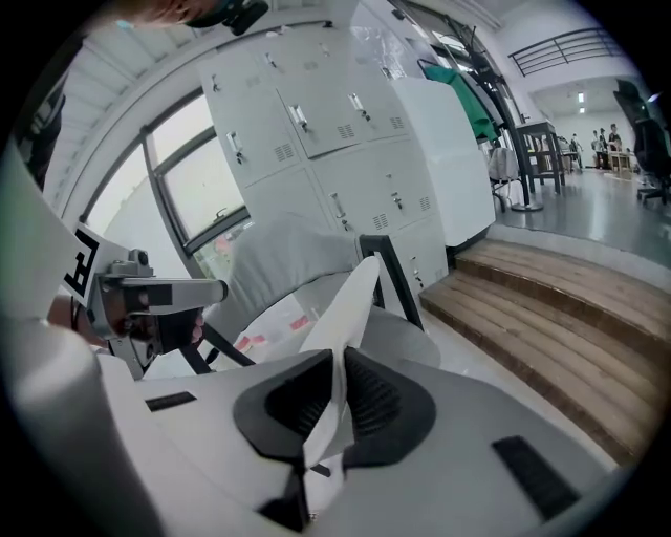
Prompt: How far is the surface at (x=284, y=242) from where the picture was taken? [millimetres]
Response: 528

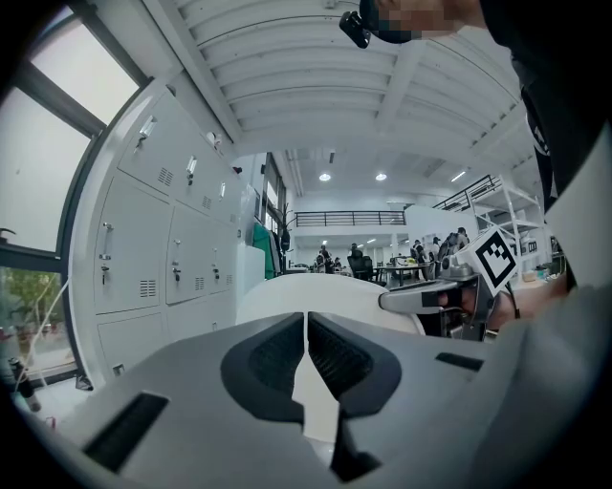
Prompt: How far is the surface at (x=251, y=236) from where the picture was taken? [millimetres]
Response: 1489

